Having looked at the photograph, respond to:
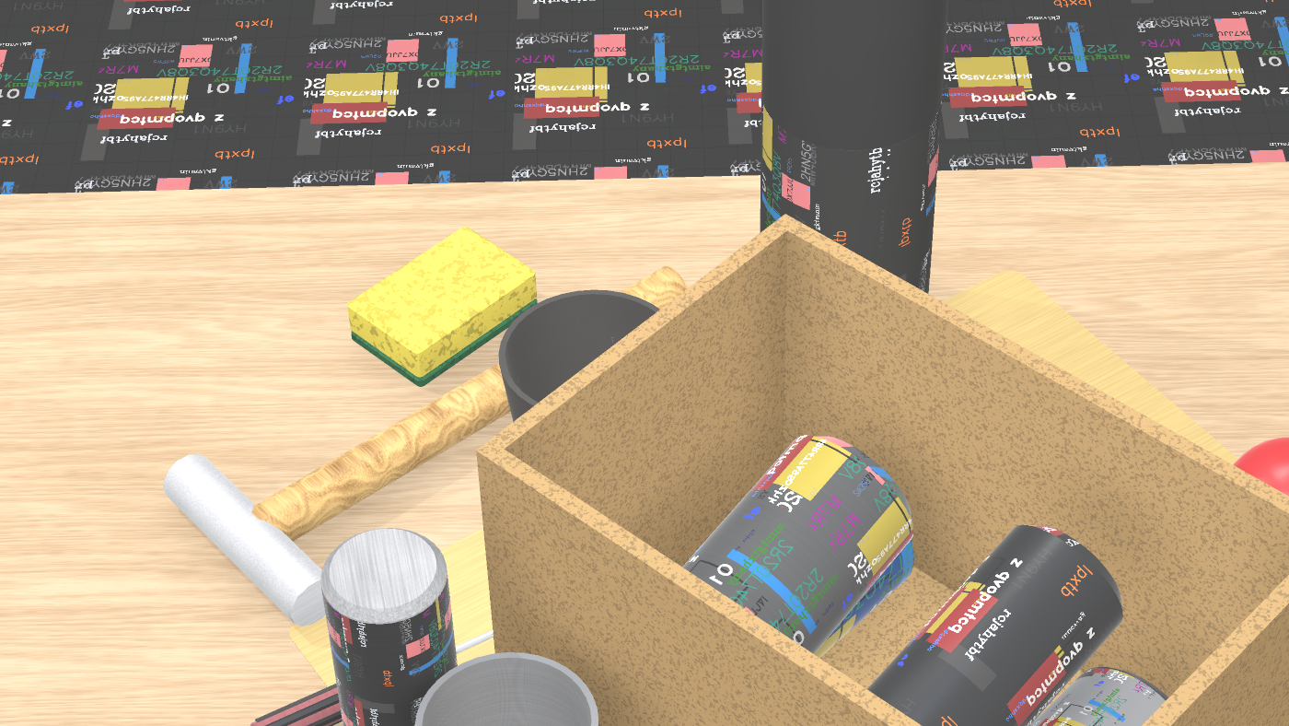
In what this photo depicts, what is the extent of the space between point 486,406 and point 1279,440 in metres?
0.39

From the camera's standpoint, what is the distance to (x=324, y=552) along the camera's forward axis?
4.357 feet

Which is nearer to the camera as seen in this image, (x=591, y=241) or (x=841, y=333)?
(x=841, y=333)

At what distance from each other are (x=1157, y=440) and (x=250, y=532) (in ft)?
1.44

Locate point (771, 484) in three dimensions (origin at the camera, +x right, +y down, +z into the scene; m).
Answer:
(0.054, 0.052, 1.164)

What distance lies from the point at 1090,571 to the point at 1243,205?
0.43 m

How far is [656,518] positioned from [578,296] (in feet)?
0.37

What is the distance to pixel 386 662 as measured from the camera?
1.14 metres

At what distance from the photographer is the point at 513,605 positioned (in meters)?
1.19

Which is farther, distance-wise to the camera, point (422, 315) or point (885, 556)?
point (422, 315)

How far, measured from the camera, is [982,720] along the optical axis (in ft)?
3.64

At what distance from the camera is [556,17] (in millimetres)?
3054

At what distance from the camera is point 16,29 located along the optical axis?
120.47 inches

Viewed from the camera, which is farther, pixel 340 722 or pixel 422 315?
pixel 422 315

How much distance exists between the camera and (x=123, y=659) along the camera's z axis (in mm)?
1282

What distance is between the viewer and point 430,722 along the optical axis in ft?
3.81

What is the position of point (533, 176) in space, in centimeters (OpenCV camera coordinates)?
(-11.6, -19.6, 285.5)

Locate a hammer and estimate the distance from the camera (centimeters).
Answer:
(342, 481), 133.0 centimeters
